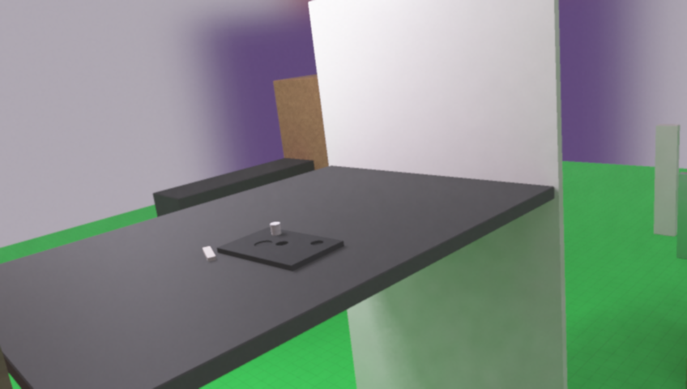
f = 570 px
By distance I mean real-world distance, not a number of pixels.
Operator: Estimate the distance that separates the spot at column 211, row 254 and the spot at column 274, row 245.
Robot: 121 millimetres
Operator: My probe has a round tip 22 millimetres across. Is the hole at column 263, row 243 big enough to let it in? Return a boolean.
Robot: true
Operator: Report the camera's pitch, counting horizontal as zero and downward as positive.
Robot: 14°
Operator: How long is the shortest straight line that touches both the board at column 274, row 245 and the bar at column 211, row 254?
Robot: 9 millimetres
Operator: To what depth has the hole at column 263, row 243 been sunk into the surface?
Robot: 3 millimetres
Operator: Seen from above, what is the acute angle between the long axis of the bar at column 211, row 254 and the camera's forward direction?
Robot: 20°
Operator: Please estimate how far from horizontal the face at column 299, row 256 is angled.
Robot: 1°
